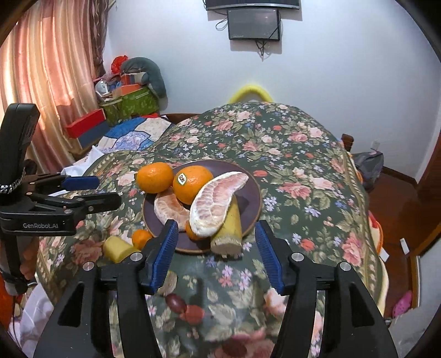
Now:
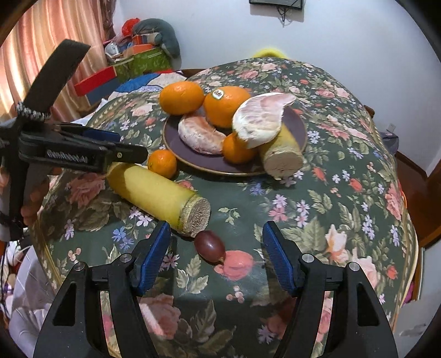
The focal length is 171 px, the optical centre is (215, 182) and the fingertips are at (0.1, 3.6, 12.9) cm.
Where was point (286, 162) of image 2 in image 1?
[227, 249]
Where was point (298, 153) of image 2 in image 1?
[236, 241]
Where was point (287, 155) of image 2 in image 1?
[226, 245]
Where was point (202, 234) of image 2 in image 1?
[169, 296]
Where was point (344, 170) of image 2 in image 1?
[295, 234]
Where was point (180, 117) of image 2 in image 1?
[155, 195]
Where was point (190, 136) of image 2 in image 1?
[162, 217]
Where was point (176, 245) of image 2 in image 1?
[154, 301]
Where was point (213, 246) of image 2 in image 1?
[176, 303]
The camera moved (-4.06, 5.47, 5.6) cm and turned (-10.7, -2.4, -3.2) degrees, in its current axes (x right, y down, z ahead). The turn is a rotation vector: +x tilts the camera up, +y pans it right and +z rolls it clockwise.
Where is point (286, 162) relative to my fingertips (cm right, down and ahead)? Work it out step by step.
Match in image 1: (227, 249)
Lens distortion: too large to triangulate
Depth by eye: about 13.0 cm
Right of the camera: about 5.8 cm
Down from the camera: about -1.6 cm
From the fingertips = (right, down, depth) - fingertips = (5.8, -1.6, 13.0) - (0.1, 3.6, 12.9) = (5.7, -5.2, 0.1) cm
Between the fingers? no
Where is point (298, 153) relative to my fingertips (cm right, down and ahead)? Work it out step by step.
Match in image 1: (236, 241)
Lens distortion: too large to triangulate
Depth by eye: about 12.4 cm
Right of the camera: about 6.6 cm
Down from the camera: about -2.4 cm
From the fingertips = (right, down, depth) - fingertips = (6.6, -2.4, 12.4) - (0.1, 3.6, 12.9) = (6.5, -6.0, -0.5) cm
Between the fingers? no
